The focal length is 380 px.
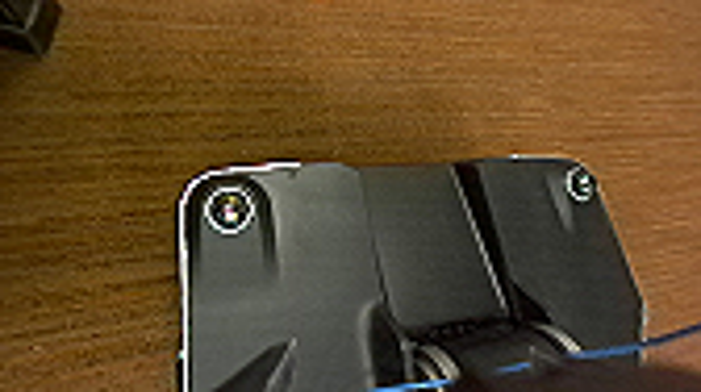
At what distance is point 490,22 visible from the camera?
3.132 feet

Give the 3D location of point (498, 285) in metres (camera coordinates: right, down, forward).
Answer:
(0.211, 0.128, 0.541)

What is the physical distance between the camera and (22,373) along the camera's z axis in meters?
0.595

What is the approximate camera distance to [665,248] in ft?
3.215

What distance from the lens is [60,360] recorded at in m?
0.611

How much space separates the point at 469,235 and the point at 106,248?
619mm

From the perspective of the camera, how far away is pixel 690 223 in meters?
0.939

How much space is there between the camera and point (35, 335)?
609 mm

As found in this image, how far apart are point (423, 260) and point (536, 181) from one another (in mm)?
232

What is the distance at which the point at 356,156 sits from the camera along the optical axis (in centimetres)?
73.8

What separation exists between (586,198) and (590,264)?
0.109 m

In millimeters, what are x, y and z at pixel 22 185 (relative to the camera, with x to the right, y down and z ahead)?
(-566, -18, 654)

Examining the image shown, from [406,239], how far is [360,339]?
0.526 feet

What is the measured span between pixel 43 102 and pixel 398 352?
2.512 ft

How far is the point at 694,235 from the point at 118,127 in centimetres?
132.2

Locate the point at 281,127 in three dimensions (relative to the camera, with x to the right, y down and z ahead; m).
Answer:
(-0.140, -0.141, 0.774)

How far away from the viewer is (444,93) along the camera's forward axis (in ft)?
2.913

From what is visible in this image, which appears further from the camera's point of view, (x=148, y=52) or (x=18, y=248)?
(x=148, y=52)

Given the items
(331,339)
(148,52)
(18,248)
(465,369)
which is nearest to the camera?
(465,369)

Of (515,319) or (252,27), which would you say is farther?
(252,27)

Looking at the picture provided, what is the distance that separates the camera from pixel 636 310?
23.08 inches

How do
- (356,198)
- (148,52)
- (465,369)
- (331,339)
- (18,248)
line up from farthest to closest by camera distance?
(148,52)
(18,248)
(356,198)
(331,339)
(465,369)

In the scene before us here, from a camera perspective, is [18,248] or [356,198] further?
[18,248]
